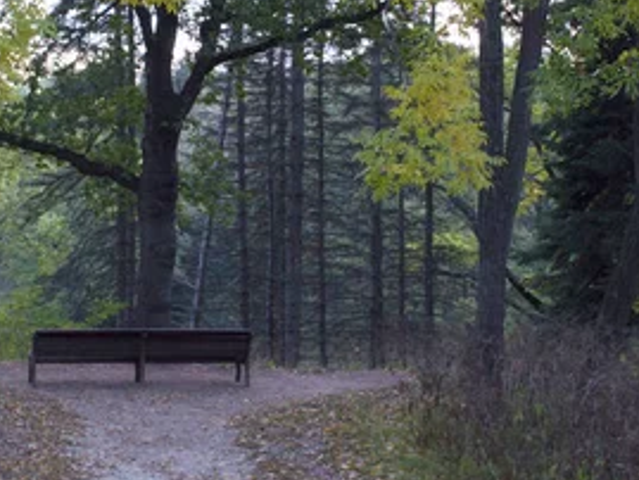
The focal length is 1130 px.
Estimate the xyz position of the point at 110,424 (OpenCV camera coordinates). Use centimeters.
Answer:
(-225, 198, 1210)

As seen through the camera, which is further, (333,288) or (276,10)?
(333,288)

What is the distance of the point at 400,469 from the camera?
30.5ft

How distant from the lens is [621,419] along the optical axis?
25.2 ft

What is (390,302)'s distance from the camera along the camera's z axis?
121 feet

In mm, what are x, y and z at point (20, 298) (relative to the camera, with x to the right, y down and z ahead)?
(-7957, 1559, 29649)

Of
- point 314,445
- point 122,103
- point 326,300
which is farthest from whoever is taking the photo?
point 326,300

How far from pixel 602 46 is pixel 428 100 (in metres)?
6.40

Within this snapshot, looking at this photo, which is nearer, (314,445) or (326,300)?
(314,445)

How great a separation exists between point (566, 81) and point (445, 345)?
2.91 meters

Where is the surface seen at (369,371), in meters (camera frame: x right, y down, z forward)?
(0.79, 2.15, 18.78)

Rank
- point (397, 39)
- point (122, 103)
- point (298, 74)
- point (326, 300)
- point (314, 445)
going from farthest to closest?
point (326, 300) → point (298, 74) → point (122, 103) → point (397, 39) → point (314, 445)

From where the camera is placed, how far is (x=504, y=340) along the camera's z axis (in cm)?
1157

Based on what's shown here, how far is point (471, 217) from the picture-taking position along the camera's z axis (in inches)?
520

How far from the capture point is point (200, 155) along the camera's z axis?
66.7ft

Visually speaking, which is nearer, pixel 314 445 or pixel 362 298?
pixel 314 445

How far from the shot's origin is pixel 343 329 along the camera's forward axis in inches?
1345

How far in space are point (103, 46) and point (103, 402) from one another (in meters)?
9.09

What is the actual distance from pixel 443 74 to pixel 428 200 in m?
18.2

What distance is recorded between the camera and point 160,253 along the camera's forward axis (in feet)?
55.8

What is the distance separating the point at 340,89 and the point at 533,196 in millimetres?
10497

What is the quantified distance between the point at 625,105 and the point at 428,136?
9.28m

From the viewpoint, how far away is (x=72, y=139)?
17770 millimetres
